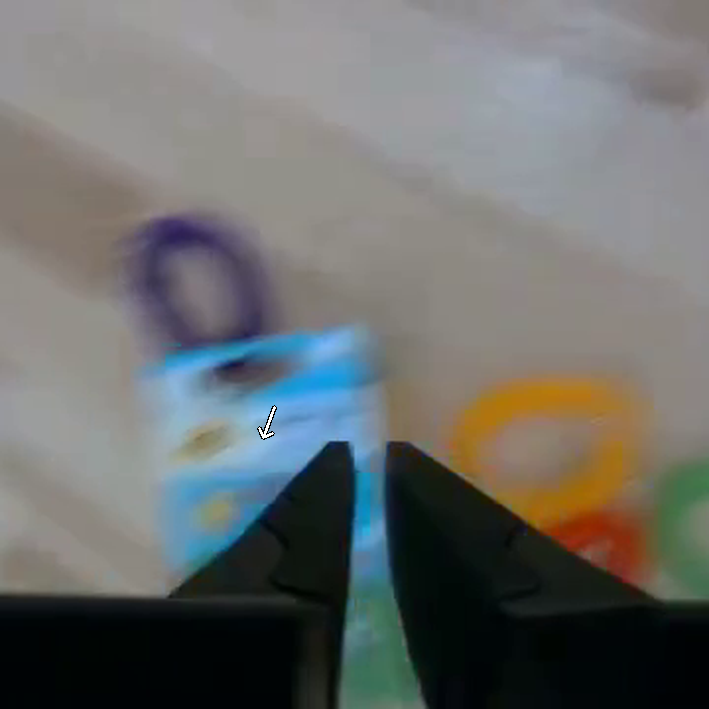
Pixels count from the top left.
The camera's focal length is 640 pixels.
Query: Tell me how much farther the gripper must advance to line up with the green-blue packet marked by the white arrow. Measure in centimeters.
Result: 7.7 cm.
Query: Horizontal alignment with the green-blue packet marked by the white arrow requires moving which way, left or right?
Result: Left.
